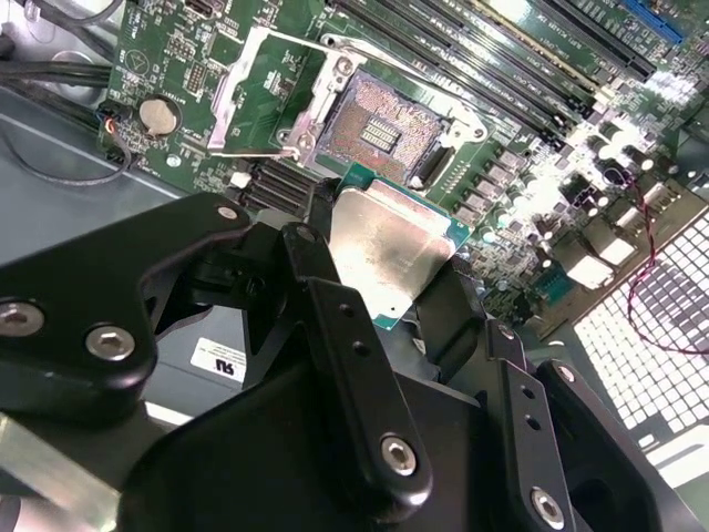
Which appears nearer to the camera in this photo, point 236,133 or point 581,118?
point 581,118

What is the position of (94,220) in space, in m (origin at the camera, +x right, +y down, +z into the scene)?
(-0.131, -0.022, 0.221)

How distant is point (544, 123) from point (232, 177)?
0.175 meters

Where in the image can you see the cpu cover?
(230, 99)

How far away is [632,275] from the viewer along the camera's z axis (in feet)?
0.835

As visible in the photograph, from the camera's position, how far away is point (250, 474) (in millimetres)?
60

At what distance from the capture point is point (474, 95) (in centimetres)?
23.3

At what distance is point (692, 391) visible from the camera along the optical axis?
0.654 ft

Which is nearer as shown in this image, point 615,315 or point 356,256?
point 356,256

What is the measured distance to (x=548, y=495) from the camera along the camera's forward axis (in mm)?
71

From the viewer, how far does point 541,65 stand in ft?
0.729

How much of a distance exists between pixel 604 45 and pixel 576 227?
0.359 ft

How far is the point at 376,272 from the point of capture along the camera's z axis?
15.1cm

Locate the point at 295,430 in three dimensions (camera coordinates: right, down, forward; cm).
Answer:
(-0.9, 2.7, 6.9)

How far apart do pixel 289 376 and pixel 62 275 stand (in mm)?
40

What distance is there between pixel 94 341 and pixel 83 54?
0.821 feet

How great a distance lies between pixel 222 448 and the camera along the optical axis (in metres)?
0.062

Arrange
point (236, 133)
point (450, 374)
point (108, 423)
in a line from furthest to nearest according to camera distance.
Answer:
point (236, 133) → point (450, 374) → point (108, 423)
